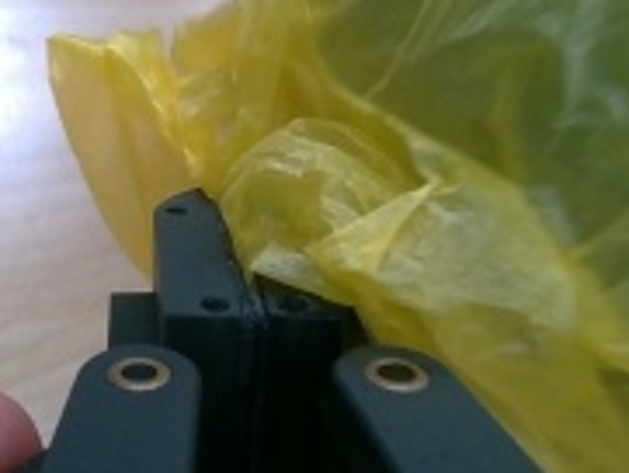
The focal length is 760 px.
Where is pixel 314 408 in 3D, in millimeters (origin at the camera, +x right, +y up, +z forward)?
(0, -19, 86)

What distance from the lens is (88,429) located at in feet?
0.203

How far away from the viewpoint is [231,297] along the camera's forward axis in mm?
85

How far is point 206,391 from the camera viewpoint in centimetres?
8.2

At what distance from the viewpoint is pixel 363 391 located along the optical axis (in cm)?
7.4

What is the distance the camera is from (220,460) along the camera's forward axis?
0.084 meters

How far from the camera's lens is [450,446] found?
67 mm

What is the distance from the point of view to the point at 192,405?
67 millimetres

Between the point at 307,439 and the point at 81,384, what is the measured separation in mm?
29

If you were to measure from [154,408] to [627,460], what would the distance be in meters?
0.064

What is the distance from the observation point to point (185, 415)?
66 millimetres

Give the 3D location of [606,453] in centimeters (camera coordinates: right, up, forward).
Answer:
(3.5, -2.7, 10.3)

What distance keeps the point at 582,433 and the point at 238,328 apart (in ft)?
0.156

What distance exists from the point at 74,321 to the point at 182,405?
0.183 metres

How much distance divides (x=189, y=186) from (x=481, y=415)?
0.239 feet

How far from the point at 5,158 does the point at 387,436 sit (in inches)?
9.93

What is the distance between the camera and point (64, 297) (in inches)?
9.54

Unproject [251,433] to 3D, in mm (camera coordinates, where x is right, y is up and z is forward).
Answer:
(-7, -22, 85)
